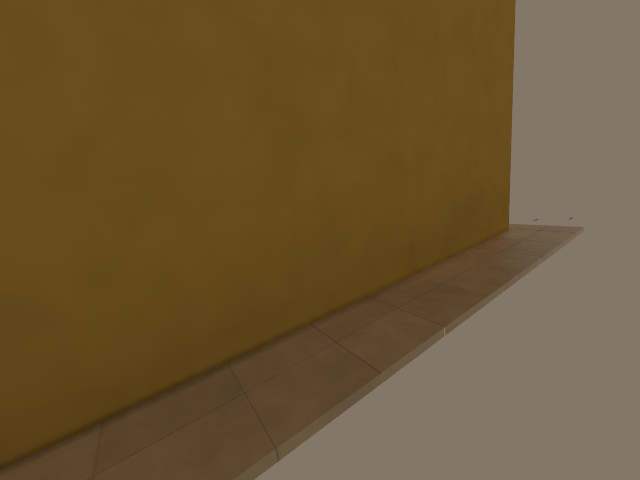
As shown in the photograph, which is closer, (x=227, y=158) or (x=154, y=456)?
(x=154, y=456)

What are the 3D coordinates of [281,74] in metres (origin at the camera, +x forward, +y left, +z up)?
(1.263, 0.189, 0.812)

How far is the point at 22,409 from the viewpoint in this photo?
871 millimetres

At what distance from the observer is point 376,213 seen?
1.74m

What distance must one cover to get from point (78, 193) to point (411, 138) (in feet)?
6.15

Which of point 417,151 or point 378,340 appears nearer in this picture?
point 378,340

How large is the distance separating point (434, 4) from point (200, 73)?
1836 mm

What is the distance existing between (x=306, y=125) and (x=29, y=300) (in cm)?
131.0

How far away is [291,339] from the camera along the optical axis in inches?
54.60

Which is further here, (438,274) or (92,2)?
(438,274)

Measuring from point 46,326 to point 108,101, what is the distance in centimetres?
81.1

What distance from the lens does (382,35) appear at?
5.266ft

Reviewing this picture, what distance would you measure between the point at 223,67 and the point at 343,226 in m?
0.99

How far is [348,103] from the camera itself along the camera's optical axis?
1511 mm

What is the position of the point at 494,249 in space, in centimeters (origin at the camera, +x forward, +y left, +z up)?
(241.7, -163.8, -8.9)

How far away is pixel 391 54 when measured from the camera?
1.67m

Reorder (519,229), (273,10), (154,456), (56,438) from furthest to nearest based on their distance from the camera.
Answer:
1. (519,229)
2. (273,10)
3. (56,438)
4. (154,456)

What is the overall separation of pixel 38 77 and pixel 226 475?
4.436 ft

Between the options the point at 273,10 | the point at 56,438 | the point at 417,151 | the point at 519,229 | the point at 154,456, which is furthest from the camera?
the point at 519,229

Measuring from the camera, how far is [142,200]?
1.00 metres

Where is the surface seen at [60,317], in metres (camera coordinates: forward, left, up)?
(0.901, 0.908, -0.271)

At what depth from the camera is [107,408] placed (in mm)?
1005

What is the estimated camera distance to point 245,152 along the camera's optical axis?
1.20 meters
